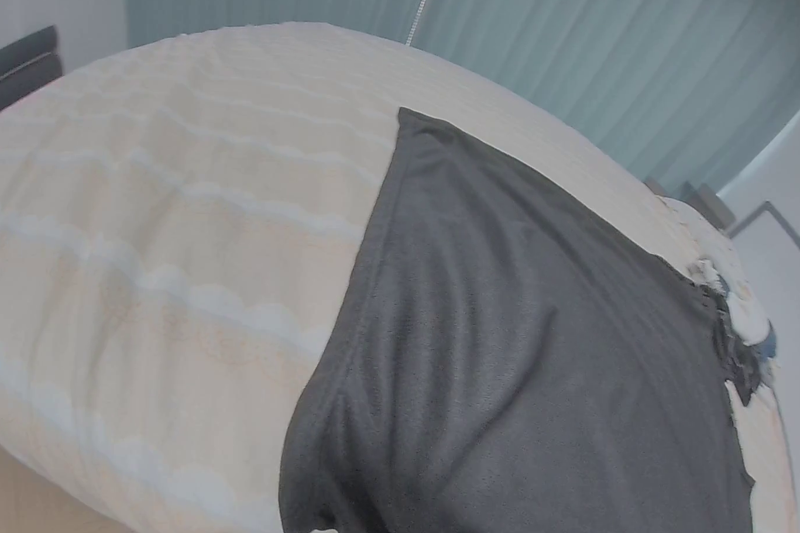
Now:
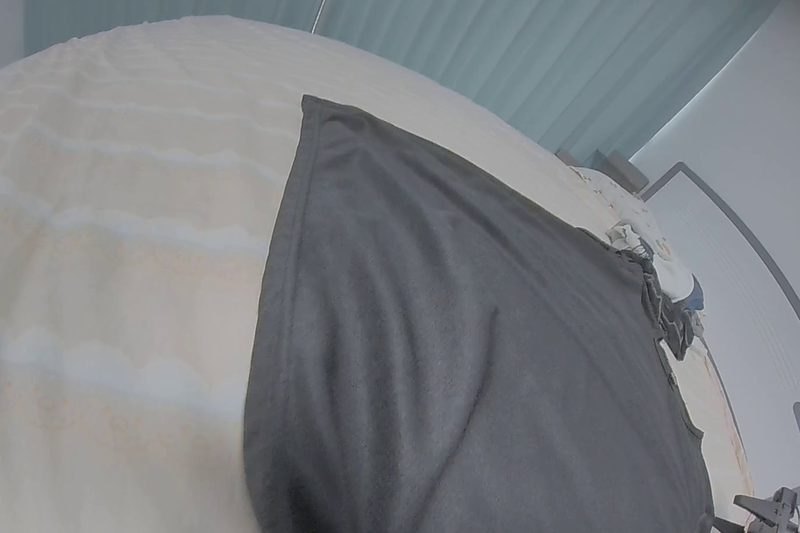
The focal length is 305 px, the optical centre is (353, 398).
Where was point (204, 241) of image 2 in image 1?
[310, 222]
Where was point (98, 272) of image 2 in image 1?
[221, 233]
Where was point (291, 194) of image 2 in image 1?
[383, 193]
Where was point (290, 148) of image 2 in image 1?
[385, 154]
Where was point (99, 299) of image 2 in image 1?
[222, 253]
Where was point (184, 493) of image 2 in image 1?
[271, 402]
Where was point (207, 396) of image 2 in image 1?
[301, 335]
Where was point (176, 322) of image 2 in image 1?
[283, 278]
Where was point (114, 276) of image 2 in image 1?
[236, 238]
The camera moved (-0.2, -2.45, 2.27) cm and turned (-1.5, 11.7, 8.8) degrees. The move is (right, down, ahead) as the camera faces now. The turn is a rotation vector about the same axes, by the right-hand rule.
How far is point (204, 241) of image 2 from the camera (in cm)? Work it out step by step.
In image 1: (310, 222)
Lens distortion: too large to triangulate
Estimated depth: about 12.5 cm
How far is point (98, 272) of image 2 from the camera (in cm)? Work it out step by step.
In image 1: (221, 233)
Lens distortion: too large to triangulate
Estimated depth: about 10.0 cm
